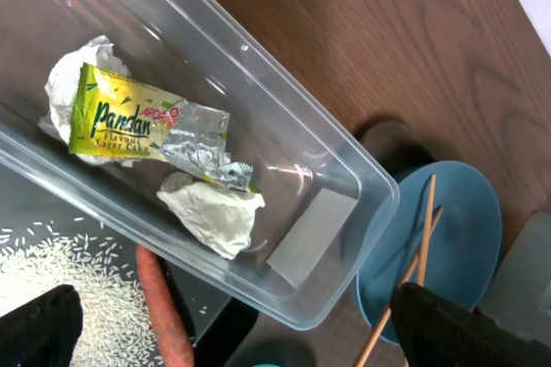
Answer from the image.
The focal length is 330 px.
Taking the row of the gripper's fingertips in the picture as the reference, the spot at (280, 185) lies above it.
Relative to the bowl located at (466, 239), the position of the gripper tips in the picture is lower.
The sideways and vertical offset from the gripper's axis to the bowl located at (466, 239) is 11 in to the right and 6 in down.
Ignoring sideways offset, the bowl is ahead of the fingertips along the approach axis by 10 in.
